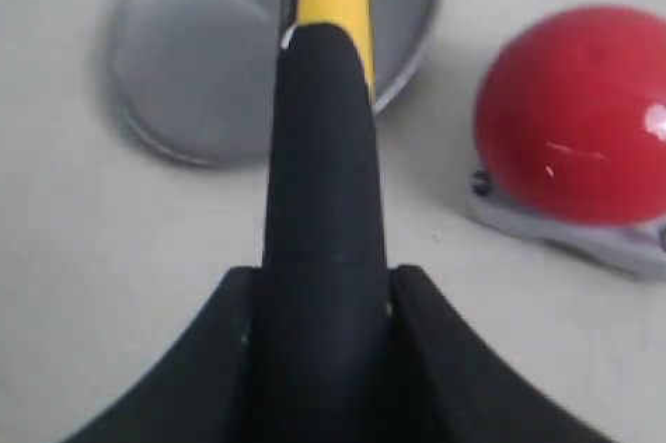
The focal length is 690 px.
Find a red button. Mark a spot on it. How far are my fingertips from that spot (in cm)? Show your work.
Where the fingertips would meet: at (326, 316), depth ≈ 12.0 cm
Red button: at (607, 128), depth ≈ 23.5 cm
Forward = object depth - fingertip depth = 23.5 - 12.0 = 11.5 cm
Right of the fingertips ≈ 9.7 cm
Down from the fingertips ≈ -3.2 cm
Straight-line distance = √(forward² + right² + down²) = √(11.5² + 9.7² + (-3.2)²) = 15.4 cm
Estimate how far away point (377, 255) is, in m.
0.101
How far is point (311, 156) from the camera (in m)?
0.104
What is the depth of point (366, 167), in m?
0.106
